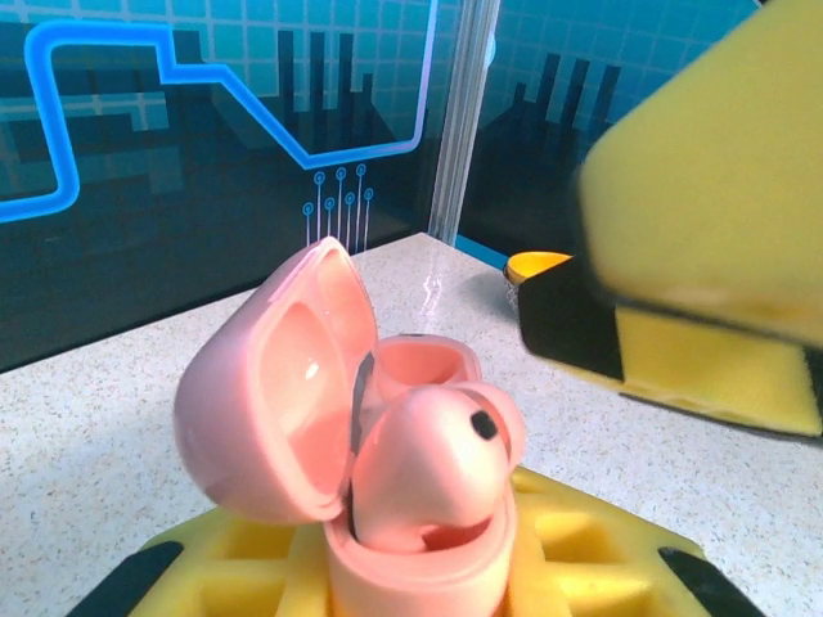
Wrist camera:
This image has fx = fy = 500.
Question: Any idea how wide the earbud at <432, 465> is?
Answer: Approximately 1.6 centimeters.

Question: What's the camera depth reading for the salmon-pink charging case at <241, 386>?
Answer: Approximately 4.4 centimeters.

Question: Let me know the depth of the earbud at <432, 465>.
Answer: Approximately 4.5 centimeters.

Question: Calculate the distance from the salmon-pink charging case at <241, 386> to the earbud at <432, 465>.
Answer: Approximately 1.8 centimeters.

